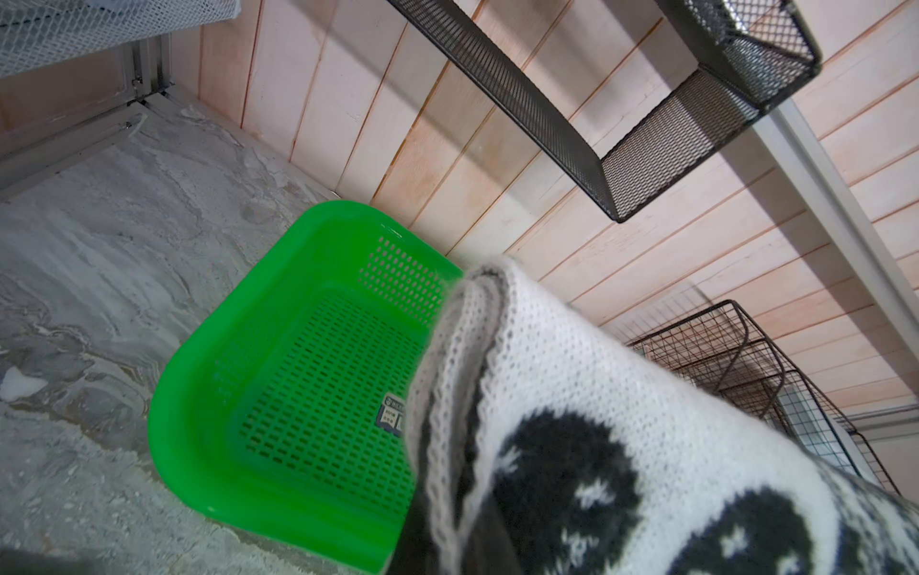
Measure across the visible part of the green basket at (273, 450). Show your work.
Actual span ≈ 25.5 cm
Edges: (253, 531), (366, 206)
Span in pixels = sqrt((366 - 253)^2 + (531 - 206)^2) = 344 px
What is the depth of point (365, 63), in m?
0.355
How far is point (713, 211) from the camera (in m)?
0.394
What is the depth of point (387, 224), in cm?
33.5
